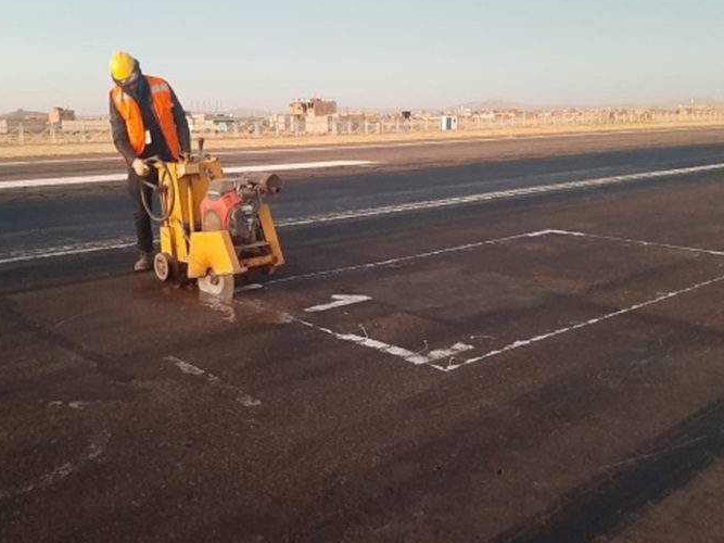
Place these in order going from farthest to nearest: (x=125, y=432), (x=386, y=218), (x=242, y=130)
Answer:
1. (x=242, y=130)
2. (x=386, y=218)
3. (x=125, y=432)

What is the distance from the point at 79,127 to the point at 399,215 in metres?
42.5

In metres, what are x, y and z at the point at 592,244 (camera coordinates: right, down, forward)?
(3.12, -0.36, 9.61)

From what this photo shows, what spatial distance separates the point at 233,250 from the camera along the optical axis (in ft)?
20.3

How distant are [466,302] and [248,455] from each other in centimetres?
344

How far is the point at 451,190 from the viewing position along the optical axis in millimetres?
16062

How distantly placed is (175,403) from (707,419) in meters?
3.10

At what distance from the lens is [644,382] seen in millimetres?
4636

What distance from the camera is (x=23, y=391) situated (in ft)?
14.2

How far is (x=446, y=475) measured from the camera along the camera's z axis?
3416 millimetres

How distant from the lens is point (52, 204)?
43.2ft

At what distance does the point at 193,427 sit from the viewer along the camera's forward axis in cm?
387

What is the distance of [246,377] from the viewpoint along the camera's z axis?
4.62 m

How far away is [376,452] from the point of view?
11.9ft

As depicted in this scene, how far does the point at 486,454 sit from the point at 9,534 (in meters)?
2.24

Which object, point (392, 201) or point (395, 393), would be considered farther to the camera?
point (392, 201)

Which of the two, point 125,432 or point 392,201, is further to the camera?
point 392,201

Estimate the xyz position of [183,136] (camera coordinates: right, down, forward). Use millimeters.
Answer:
(-1826, -1386, 7130)

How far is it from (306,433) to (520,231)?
745 centimetres

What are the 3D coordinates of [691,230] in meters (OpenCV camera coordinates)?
(4.97, -0.62, 10.70)

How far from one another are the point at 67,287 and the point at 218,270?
70.9 inches

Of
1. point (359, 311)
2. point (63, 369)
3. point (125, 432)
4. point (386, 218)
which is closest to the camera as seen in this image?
point (125, 432)

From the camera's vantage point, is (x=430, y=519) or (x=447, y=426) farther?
(x=447, y=426)
